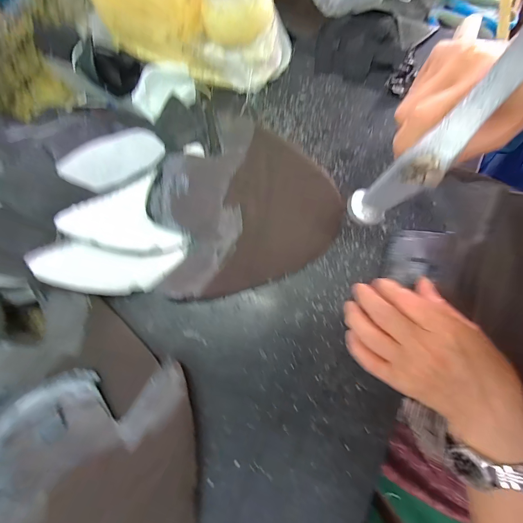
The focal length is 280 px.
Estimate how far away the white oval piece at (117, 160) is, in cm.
28.2
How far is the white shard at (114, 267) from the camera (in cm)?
25.9
